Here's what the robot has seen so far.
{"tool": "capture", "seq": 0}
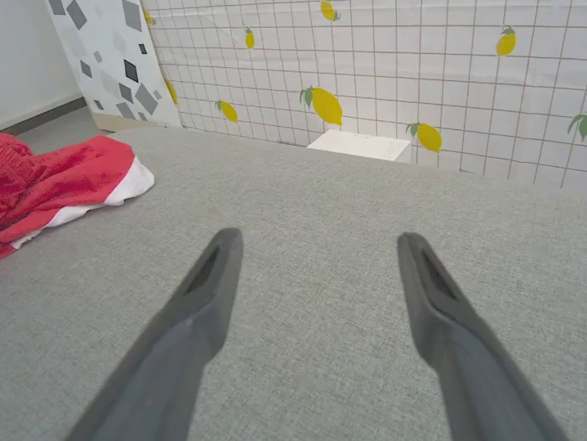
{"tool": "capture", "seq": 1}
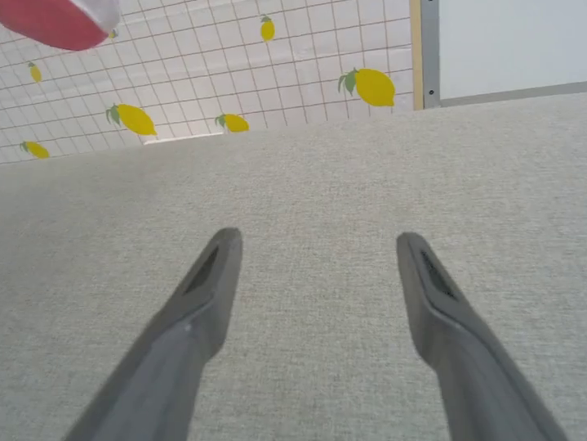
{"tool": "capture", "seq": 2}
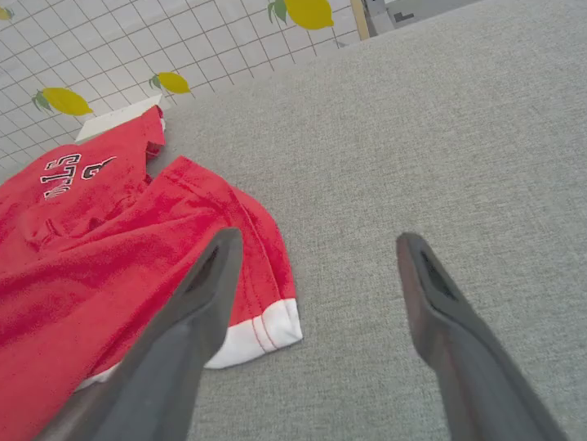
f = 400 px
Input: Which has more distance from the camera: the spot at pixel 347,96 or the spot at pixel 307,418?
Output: the spot at pixel 347,96
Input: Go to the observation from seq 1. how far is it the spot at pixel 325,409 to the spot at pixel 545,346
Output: 9.4cm
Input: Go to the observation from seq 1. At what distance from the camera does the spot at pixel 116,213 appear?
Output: 32.1cm
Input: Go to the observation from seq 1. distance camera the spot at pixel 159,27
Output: 84.4cm
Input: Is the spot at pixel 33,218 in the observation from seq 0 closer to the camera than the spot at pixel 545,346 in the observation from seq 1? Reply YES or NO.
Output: NO
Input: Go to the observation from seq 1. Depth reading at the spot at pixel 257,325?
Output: 20.4cm
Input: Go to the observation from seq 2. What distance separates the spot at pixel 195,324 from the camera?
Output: 7.8cm
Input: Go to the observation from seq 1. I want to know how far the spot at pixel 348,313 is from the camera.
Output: 19.8cm
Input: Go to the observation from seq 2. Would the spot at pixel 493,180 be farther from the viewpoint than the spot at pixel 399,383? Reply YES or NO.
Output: YES
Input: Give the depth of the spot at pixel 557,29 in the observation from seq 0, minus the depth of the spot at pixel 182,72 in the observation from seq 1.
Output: -27.6cm
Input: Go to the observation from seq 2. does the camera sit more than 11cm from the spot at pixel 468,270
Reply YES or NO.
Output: YES
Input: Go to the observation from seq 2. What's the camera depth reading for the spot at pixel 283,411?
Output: 16.3cm
